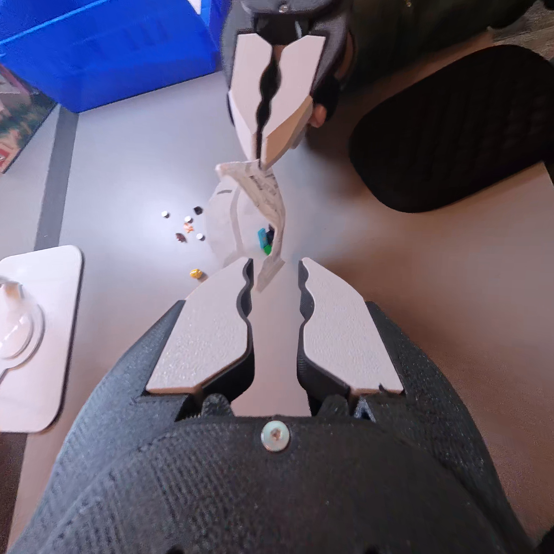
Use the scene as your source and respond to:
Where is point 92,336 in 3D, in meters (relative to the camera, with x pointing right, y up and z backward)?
(-0.221, -0.072, -0.279)

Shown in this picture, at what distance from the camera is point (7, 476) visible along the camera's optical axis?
0.860 feet

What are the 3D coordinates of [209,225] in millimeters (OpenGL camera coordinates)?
(-39, 30, -136)

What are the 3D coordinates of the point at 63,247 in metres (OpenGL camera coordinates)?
(-0.293, 0.041, -0.320)

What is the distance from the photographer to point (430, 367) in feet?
0.226

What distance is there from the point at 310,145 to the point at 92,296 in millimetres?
325

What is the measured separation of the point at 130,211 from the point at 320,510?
0.363m

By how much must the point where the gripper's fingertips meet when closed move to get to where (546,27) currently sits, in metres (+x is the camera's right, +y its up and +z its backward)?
(0.567, 0.516, -0.344)

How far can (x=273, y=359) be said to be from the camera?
0.224 meters

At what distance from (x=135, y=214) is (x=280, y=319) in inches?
9.49

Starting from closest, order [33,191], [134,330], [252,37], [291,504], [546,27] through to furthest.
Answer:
[291,504] → [252,37] → [134,330] → [33,191] → [546,27]

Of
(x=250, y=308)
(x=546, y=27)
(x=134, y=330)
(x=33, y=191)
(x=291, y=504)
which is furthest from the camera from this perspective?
(x=546, y=27)

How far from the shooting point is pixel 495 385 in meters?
0.179

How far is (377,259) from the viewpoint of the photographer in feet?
0.729

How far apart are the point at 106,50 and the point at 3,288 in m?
0.348

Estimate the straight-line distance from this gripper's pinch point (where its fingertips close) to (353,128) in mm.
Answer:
213

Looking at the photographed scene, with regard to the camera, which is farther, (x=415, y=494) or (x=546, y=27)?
(x=546, y=27)

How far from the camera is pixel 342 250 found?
23.2cm

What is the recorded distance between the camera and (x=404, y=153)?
219 mm

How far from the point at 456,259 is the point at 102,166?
1.524 feet

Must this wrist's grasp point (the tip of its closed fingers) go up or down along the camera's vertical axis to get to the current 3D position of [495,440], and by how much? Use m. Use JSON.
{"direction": "down", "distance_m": 0.130}

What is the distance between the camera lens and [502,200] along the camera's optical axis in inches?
8.17

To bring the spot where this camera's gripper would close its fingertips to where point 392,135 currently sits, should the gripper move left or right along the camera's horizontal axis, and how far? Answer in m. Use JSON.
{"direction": "right", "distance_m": 0.113}

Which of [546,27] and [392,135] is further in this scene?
[546,27]

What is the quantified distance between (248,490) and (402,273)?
214 millimetres

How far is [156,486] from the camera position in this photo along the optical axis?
1.68 inches
